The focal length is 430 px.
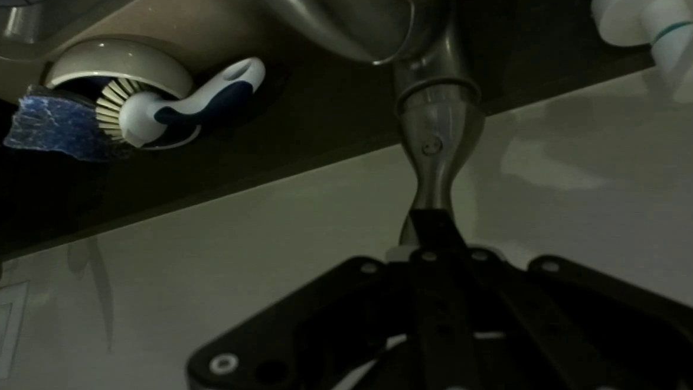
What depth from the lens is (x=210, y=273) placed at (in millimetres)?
426

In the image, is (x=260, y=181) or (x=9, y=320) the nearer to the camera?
(x=260, y=181)

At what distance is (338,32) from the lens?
0.133m

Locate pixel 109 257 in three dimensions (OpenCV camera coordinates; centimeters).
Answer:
(-27.4, 7.2, 50.6)

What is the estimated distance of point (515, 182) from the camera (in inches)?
12.42

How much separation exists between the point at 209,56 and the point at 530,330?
38.2 cm

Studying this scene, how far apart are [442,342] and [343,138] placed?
0.999 feet

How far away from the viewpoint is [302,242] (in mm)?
386

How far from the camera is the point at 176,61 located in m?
0.396

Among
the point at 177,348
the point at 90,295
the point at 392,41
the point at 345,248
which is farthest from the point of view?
the point at 90,295

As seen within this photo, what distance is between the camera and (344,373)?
114 mm

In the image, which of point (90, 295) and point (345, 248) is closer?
point (345, 248)

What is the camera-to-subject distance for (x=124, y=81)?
384mm

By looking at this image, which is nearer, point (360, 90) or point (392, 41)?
point (392, 41)

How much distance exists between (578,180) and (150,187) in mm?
415

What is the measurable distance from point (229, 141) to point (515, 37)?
0.910 feet

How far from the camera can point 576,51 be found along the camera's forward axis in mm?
301

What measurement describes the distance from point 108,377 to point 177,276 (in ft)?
0.415

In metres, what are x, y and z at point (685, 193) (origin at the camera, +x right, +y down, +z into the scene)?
(0.211, -0.001, 0.265)

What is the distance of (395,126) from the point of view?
1.164 feet

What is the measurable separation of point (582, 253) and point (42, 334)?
22.93 inches

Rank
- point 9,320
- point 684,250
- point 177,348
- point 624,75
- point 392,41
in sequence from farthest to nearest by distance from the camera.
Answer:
point 9,320
point 177,348
point 624,75
point 684,250
point 392,41

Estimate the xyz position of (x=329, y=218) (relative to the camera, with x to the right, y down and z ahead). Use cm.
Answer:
(-1.5, 2.1, 38.0)
